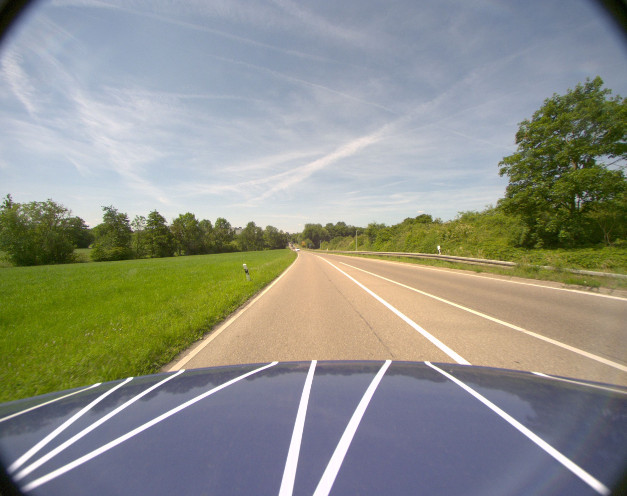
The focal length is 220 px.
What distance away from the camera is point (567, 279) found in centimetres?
692

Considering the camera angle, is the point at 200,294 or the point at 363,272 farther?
the point at 363,272

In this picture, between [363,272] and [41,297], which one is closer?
[41,297]

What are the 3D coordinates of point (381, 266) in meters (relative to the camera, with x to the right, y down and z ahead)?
(5.08, 1.22, 16.70)

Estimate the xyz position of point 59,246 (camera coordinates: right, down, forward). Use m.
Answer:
(-56.70, -0.94, 48.91)

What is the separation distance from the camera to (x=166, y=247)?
77803mm

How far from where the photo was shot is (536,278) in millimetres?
7636

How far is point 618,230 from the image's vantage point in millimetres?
12136

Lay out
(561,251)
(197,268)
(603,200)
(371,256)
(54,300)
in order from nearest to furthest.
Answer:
(54,300), (603,200), (561,251), (197,268), (371,256)

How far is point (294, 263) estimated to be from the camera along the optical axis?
2451 cm

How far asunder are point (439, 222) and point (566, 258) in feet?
62.2

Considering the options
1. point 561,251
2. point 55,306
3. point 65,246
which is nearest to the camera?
point 55,306

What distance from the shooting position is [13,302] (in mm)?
7384

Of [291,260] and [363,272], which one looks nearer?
[363,272]

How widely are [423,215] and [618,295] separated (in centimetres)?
3278

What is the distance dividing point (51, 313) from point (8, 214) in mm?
58923

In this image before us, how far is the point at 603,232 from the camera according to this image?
1073cm

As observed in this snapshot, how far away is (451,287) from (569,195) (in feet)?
30.5

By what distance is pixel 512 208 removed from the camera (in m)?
13.5

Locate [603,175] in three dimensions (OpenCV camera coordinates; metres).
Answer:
(12.27, -3.18, 9.34)

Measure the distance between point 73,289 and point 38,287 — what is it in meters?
2.73

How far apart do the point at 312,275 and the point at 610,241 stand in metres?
16.0

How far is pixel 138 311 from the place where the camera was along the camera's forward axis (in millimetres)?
6269
